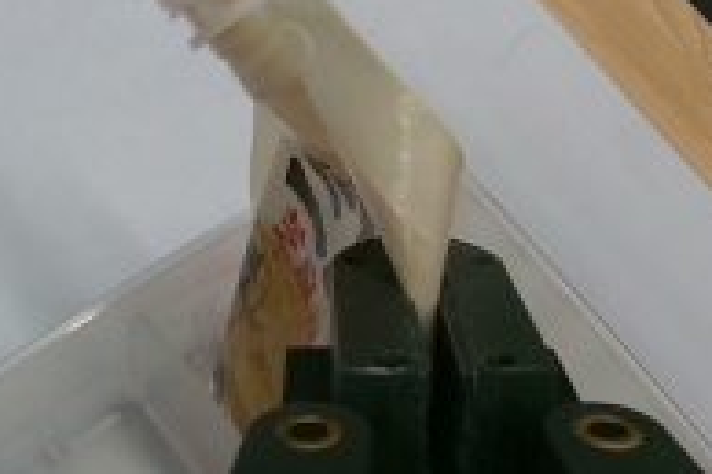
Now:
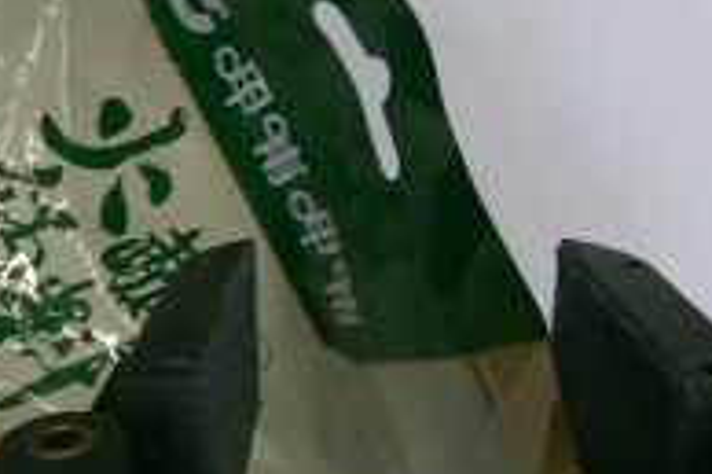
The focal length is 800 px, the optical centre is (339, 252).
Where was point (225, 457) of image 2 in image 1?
on the gripper
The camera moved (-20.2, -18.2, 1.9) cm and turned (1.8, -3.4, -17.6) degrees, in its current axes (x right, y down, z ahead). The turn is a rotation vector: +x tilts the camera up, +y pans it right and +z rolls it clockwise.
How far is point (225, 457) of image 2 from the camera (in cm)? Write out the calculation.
In image 1: it moves with the camera, so can't triangulate
Estimated depth ≈ 8.0 cm
